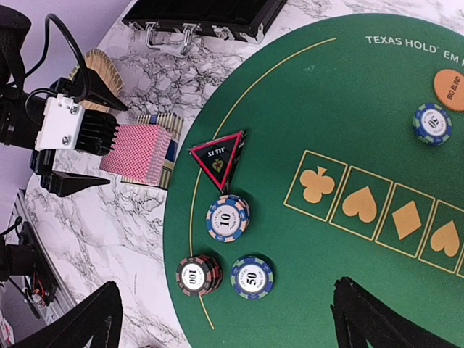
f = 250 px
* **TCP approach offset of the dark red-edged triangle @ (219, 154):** 17.4 centimetres
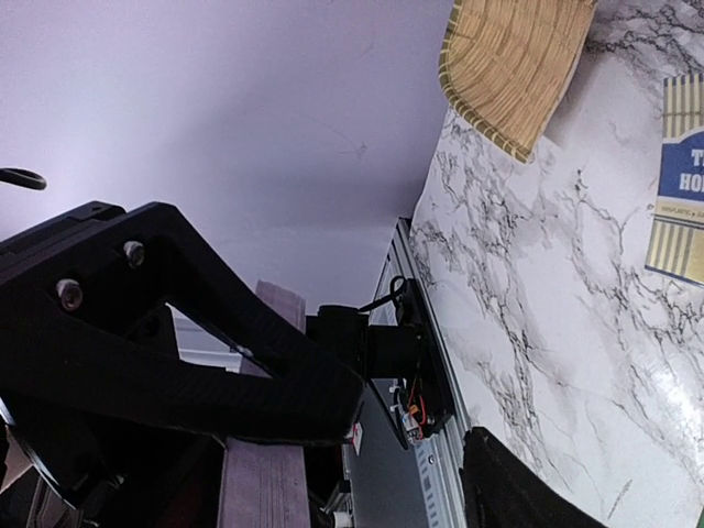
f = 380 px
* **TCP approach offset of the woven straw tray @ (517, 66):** 23.4 centimetres
